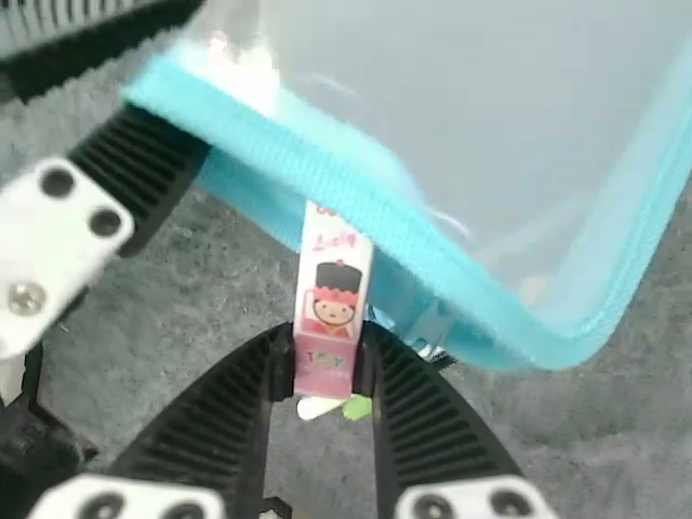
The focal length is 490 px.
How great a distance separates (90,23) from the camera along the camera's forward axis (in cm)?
10.4

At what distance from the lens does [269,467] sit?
10.73 inches

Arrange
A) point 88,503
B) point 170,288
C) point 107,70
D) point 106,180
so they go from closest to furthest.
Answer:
point 88,503 → point 106,180 → point 107,70 → point 170,288

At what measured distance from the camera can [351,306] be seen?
11.7cm

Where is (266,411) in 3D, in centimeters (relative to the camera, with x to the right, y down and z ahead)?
(-1.8, 3.0, 9.7)

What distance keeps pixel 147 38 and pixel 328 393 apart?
0.10 metres

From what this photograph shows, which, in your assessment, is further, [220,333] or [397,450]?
[220,333]

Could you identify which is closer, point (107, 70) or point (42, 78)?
point (42, 78)

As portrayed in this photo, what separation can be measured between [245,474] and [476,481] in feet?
0.12

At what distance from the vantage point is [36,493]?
0.25 meters

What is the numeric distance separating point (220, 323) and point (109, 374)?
0.216 ft

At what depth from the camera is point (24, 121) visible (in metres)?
0.21

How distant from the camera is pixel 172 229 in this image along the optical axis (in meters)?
0.23

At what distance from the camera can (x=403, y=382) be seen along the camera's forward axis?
0.11 metres

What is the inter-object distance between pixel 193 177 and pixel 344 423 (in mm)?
188

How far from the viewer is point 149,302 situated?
24.2 cm

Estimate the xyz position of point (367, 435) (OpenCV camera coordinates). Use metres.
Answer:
(0.006, 0.096, 0.266)

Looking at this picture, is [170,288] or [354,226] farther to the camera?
[170,288]

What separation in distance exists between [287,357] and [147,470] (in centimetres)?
4.0

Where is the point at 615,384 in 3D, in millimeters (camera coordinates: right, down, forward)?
(137, 66, 260)

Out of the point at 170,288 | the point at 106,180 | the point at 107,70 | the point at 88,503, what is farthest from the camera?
the point at 170,288

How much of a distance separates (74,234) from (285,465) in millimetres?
217

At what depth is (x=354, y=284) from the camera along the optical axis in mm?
114
